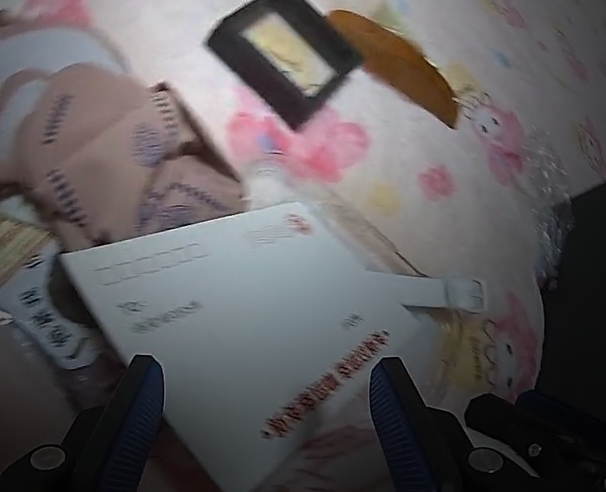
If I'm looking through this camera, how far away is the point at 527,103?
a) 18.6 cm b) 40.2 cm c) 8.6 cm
b
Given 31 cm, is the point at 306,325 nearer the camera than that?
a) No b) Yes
b
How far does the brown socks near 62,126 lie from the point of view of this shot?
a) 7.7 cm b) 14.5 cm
b
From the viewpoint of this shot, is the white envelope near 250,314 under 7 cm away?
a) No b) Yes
a
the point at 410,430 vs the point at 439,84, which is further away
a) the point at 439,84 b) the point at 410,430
a
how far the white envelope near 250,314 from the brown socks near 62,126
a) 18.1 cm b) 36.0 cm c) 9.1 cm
c
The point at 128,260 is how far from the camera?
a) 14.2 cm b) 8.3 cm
a
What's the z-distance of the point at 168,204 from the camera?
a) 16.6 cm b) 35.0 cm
a
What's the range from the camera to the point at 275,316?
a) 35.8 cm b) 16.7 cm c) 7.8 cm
b
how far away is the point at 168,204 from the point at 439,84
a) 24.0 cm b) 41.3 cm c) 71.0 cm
a
